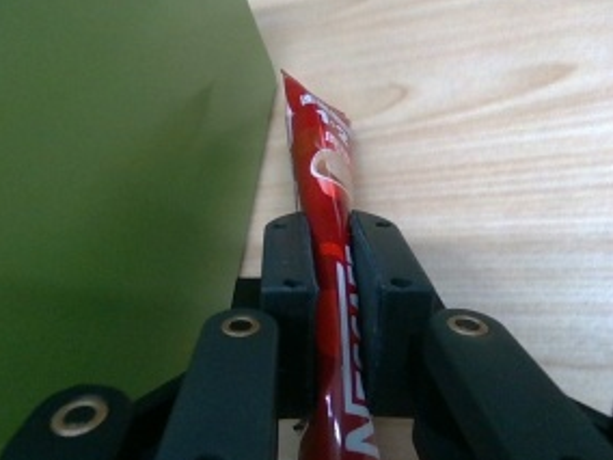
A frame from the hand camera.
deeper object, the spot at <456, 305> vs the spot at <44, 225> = spot at <456, 305>
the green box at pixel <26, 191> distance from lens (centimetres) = 6.9
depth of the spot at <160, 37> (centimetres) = 10.6
